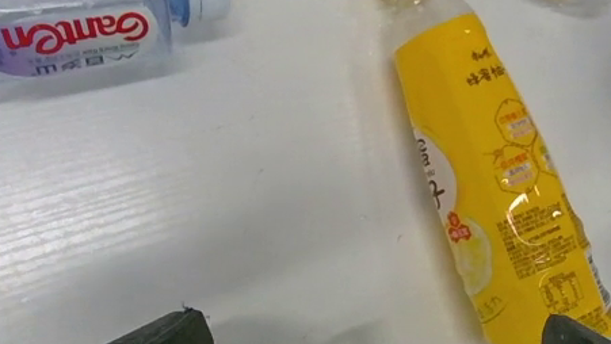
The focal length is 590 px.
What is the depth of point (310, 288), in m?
0.294
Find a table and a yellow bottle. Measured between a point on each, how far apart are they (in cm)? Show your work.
Table: at (149, 195), depth ≈ 26.1 cm
Yellow bottle: at (492, 182), depth ≈ 27.1 cm
Difference across the image ≈ 15.4 cm
Depth difference = 27.1 − 26.1 = 1.0 cm
Total distance = √(difference across the image² + depth difference²) = √(15.4² + 1.0²) = 15.4 cm
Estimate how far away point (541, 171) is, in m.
0.276
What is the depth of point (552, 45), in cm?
36.2
